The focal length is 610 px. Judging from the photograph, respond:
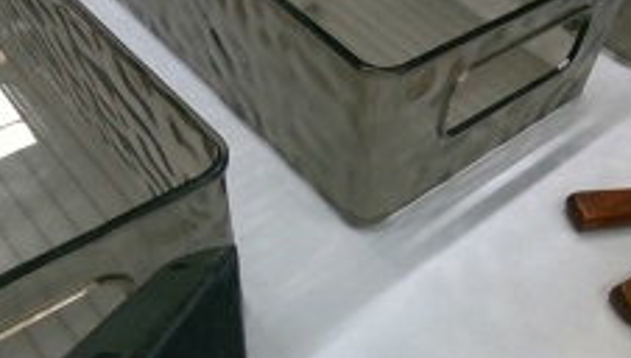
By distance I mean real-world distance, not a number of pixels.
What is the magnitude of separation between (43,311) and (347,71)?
103mm

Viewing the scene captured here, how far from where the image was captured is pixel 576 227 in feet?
0.771

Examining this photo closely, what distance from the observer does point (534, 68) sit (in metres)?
0.302

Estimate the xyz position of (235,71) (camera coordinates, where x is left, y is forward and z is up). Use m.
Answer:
(0.030, 0.255, 0.042)

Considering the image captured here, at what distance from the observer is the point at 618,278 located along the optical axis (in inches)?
8.58

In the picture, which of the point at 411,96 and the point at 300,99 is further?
the point at 300,99

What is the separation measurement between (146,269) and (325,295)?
0.075 metres

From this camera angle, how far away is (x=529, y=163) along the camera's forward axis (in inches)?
10.23

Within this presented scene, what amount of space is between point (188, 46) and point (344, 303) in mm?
141

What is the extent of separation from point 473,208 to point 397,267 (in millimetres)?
45

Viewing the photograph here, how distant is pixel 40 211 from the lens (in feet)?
0.784

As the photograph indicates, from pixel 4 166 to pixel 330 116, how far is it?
0.133m

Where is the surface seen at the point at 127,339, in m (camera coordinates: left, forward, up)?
(0.021, 0.072, -0.019)

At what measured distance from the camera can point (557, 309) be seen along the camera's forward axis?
20.9cm

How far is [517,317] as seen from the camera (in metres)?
0.207

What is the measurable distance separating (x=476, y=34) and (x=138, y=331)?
15.3cm

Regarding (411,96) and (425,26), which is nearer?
(411,96)

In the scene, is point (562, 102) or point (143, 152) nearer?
point (143, 152)

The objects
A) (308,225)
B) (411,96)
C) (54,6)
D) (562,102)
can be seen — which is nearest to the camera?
(411,96)

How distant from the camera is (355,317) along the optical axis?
0.208 meters

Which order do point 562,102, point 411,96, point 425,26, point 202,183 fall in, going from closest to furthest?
point 202,183 → point 411,96 → point 562,102 → point 425,26

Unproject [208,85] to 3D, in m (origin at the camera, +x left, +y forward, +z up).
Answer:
(0.046, 0.285, 0.041)

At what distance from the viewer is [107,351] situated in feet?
0.231
